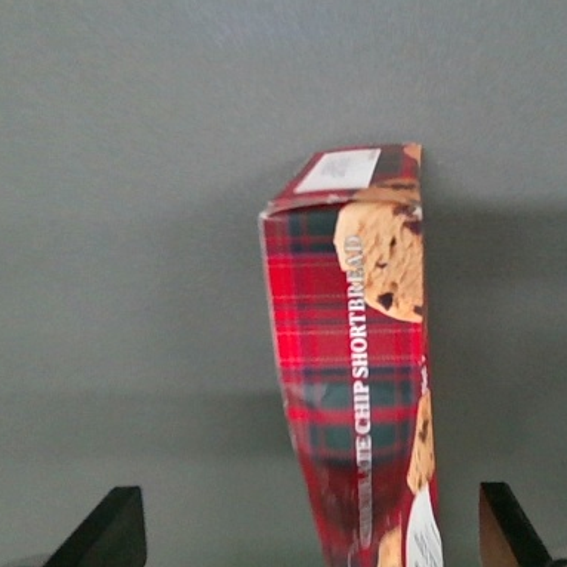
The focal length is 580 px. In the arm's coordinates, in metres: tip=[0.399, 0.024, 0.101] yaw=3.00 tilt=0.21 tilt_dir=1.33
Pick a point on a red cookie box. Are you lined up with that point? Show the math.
Red cookie box: pixel (360, 415)
Where the gripper would land: (306, 486)
Gap right in the image ≈ 0.015 m
Gap up in the image ≈ 0.026 m
Image right, in the arm's axes = (cos(yaw), sin(yaw)) = (cos(3.00), sin(3.00)) = (-0.990, 0.141)
Image up, in the arm's axes = (-sin(yaw), cos(yaw)) = (-0.141, -0.990)
Move = gap right * image right + gap up * image up = 0.015 * (-0.990, 0.141) + 0.026 * (-0.141, -0.990) = (-0.019, -0.024) m
New position = tip + move = (0.399, 0.024) + (-0.019, -0.024) = (0.380, 0.000) m
Distance to move = sqrt((-0.019)^2 + (-0.024)^2) = 0.031 m
Lined up (within 0.02 m)? 0.031 >= 0.02, so no
